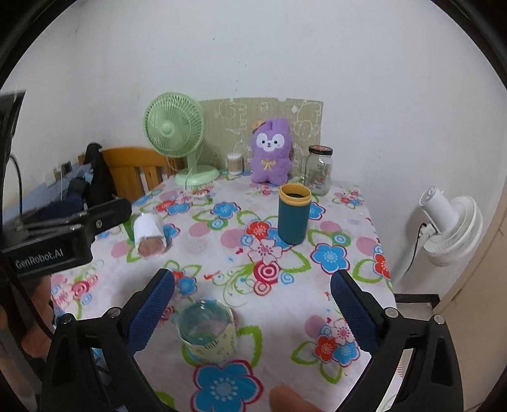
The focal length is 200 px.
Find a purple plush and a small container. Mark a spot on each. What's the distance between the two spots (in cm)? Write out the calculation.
Purple plush: pixel (272, 140), depth ~ 59.1 cm
Small container: pixel (316, 168), depth ~ 52.7 cm
Difference across the image ~ 15.8 cm
Depth difference = 59.1 - 52.7 = 6.4 cm
Total distance = sqrt(difference across the image**2 + depth difference**2) = sqrt(15.8**2 + 6.4**2) = 17.0 cm
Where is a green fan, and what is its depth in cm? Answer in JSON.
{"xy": [173, 118], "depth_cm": 49.1}
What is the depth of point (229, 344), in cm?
19.0
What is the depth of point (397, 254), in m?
0.73
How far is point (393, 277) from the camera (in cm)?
80.2
